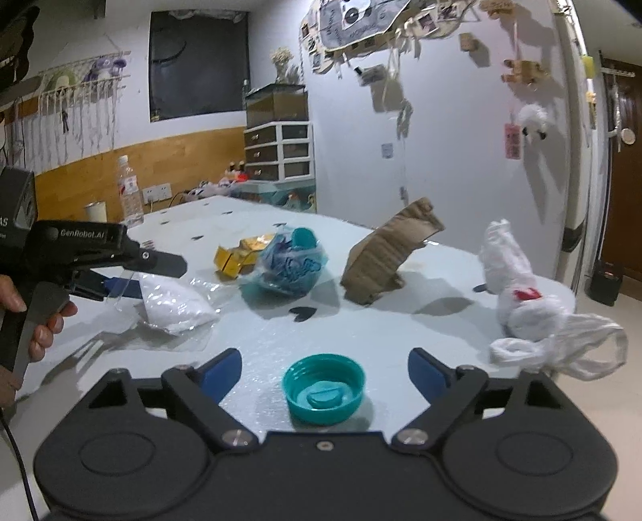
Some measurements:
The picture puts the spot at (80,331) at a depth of 261 mm.
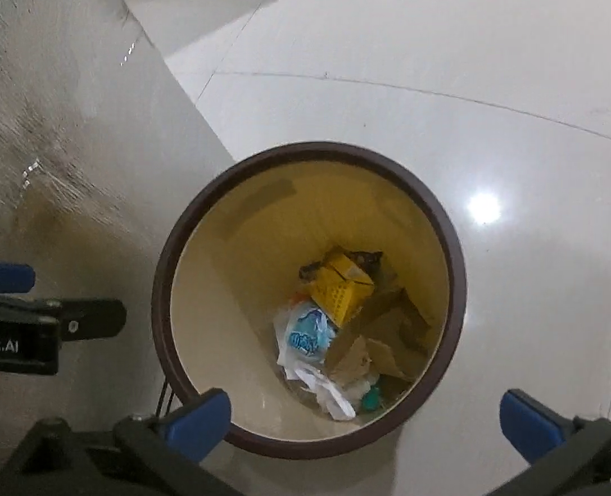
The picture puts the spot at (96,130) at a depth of 344 mm.
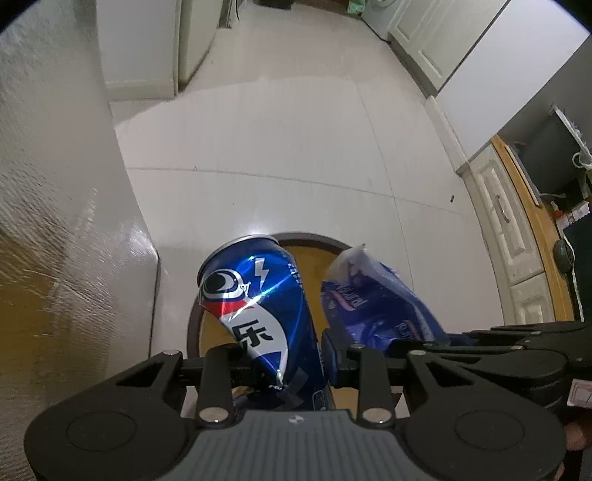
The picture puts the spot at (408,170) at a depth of 841 mm.
